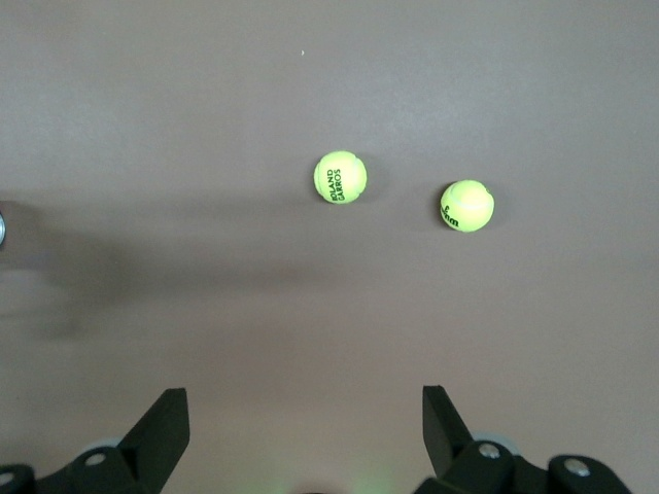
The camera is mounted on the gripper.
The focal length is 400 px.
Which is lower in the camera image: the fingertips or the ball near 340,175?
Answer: In the camera image, the fingertips appear lower than the ball near 340,175.
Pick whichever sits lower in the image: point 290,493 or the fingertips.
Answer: In the image, point 290,493 appears lower than the fingertips.
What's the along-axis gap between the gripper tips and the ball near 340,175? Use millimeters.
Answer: About 347 millimeters.
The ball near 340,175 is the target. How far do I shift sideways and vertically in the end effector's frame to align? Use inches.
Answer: It's 1.0 inches right and 4.4 inches up.
